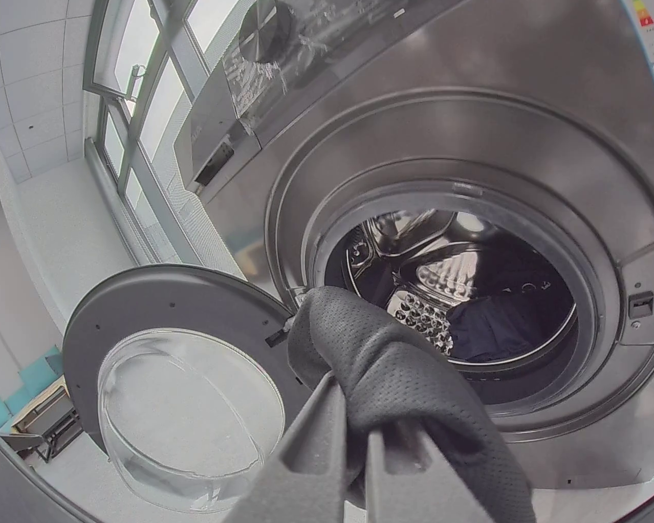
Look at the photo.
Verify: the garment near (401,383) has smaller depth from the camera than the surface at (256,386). Yes
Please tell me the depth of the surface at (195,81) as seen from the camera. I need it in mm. 1187 millimeters
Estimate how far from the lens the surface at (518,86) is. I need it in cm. 11.1 centimeters
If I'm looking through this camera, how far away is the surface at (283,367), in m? 0.374 meters
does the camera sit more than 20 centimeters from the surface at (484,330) Yes
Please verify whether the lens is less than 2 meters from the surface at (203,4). Yes
